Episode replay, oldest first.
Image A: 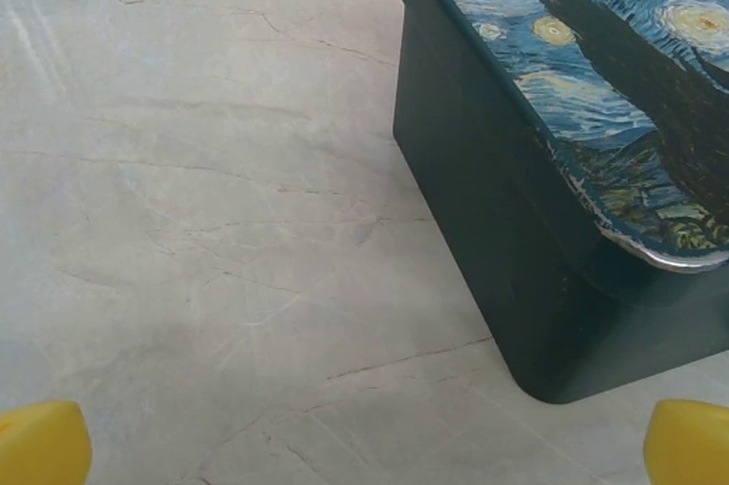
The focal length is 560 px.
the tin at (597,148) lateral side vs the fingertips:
right
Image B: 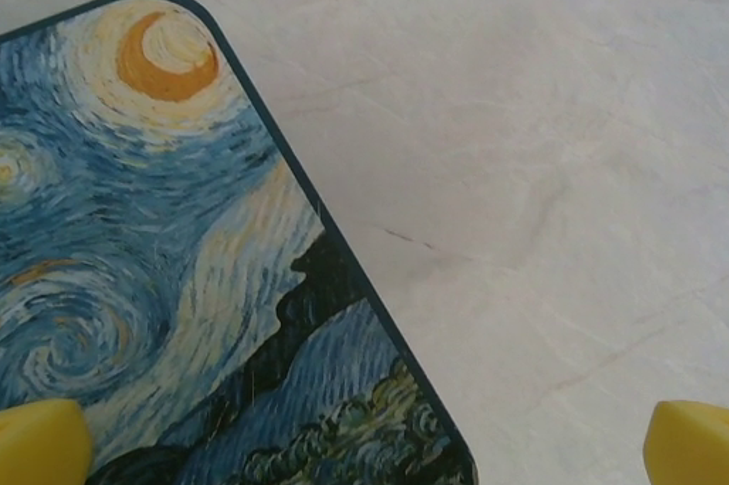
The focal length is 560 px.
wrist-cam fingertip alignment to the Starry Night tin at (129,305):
left by 0.046 m and up by 0.011 m
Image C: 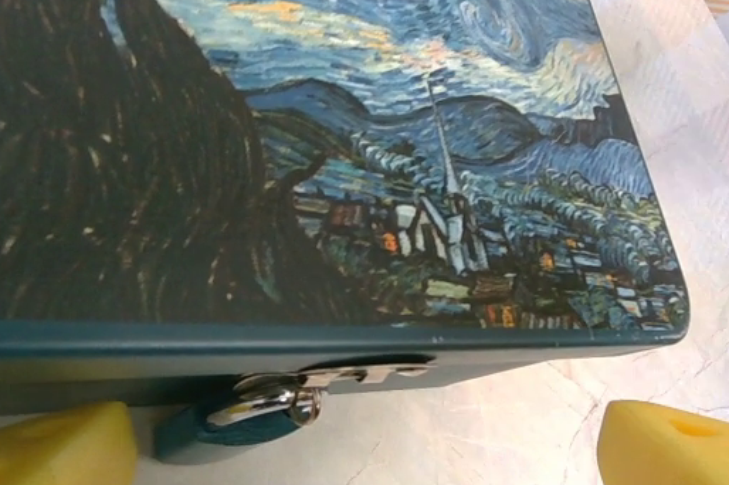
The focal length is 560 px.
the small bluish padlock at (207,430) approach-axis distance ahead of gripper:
0.010 m
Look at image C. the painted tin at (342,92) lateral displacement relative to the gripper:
left by 0.004 m
